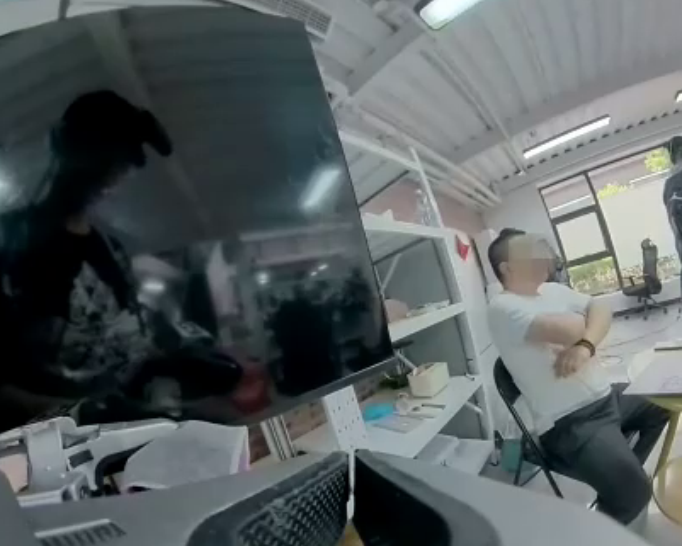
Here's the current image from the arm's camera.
Is point column 320, row 415 in excess of 6 ft from the lens?
(1) No (2) Yes
(1)
How far is point column 407, row 344 from where the picture was taken?
(1) 5.6 ft (2) 8.7 ft
(1)
From this vantage point, how far off is point column 177, row 247?
(1) 1.7 ft (2) 0.8 ft (3) 0.4 ft
(2)
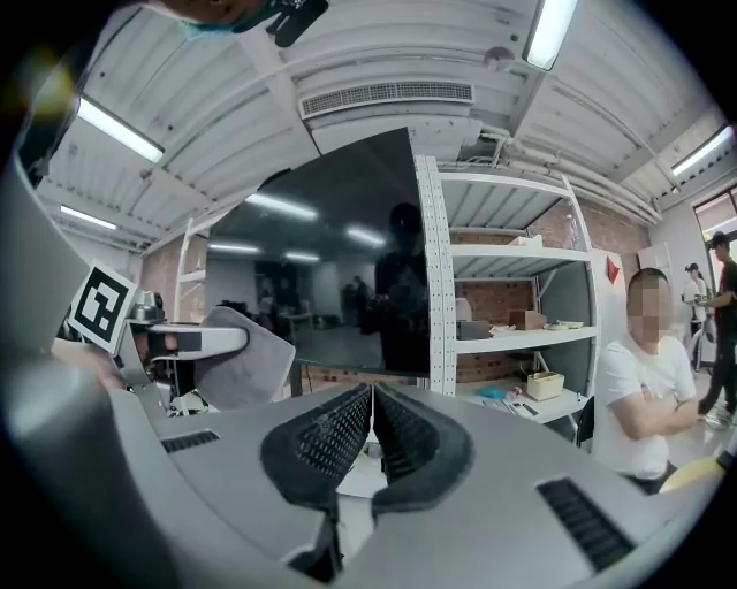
Is point column 486, row 356 in excess of 3.1 ft from the lens?
(1) Yes (2) No
(1)
How far is point column 280, row 269 from where the picture was taken?
(1) 1.8 ft (2) 1.0 ft
(1)
From this vantage point, how far off is point column 344, row 308?
(1) 1.5 ft (2) 0.7 ft
(1)
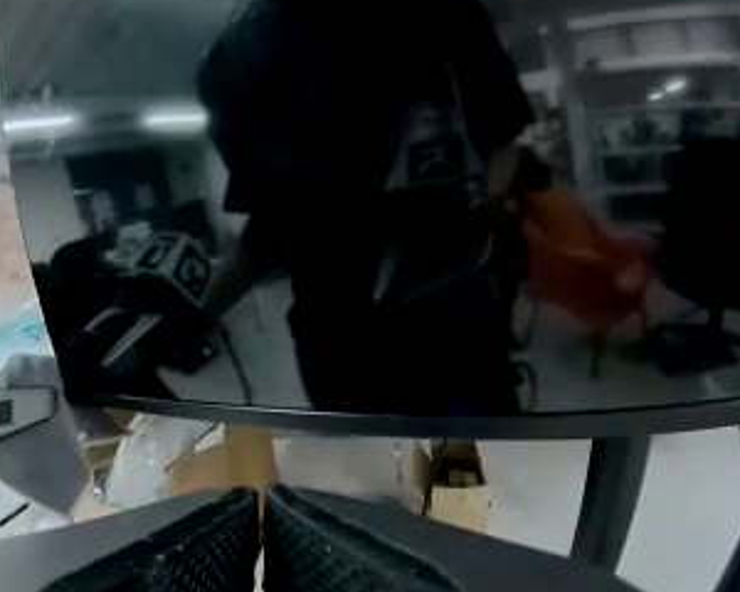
Is point column 223, row 321 in excess of 0.9 ft from the lens?
(1) Yes (2) No
(2)
How far is point column 127, row 183 from where the picture was taken?
(1) 0.2 ft (2) 0.6 ft (3) 0.3 ft (4) 1.2 ft
(2)
From this vantage point, how far off is point column 97, row 40?
(1) 0.6 ft (2) 1.2 ft
(1)
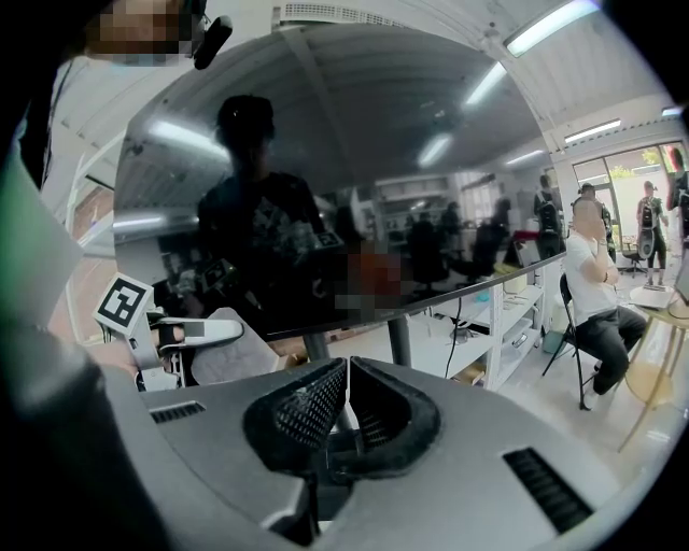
Is point column 425, row 337 in excess of 1 ft from the lens?
(1) Yes (2) No
(1)
How far is point column 489, row 276 from where the picture was taken?
(1) 1.1 ft (2) 0.8 ft
(2)
From this vantage point, how far off is point column 350, row 177?
(1) 0.3 ft (2) 0.9 ft (3) 0.5 ft (4) 0.7 ft
(4)
